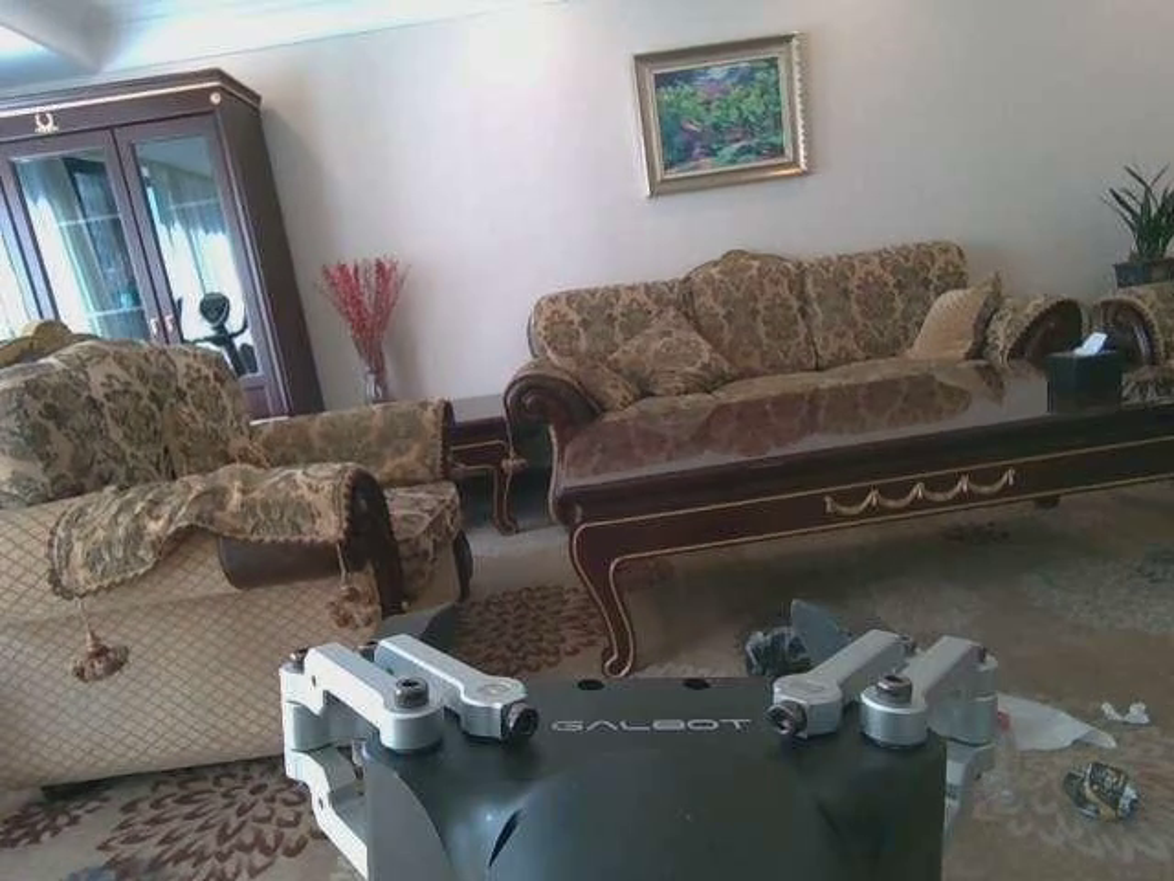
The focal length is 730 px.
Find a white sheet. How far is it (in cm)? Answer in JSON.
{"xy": [1052, 724], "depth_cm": 137.2}
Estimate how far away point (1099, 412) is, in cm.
164.7
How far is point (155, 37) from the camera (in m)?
3.345
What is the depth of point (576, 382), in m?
2.881
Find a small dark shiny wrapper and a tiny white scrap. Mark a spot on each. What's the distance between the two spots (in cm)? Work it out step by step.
Small dark shiny wrapper: pixel (1099, 788), depth ≈ 117.0 cm
Tiny white scrap: pixel (1123, 713), depth ≈ 138.9 cm
Offset across the image ≈ 20.6 cm
Depth offset = 138.9 − 117.0 = 21.9 cm
Straight-line distance = √(offset across the image² + depth offset²) = √(20.6² + 21.9²) = 30.1 cm
